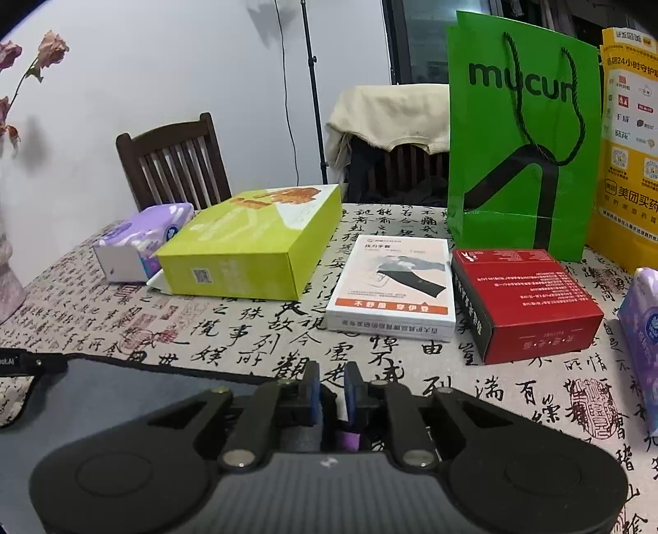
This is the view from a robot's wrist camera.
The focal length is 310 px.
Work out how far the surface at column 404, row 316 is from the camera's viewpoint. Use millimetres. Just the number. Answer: 202
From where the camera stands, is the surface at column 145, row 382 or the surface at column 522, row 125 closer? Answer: surface at column 145, row 382
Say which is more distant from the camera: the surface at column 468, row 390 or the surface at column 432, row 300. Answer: surface at column 432, row 300
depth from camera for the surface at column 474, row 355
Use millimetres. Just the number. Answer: 189
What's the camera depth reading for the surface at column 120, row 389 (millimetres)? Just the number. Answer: 178
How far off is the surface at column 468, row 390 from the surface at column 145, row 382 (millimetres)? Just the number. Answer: 217
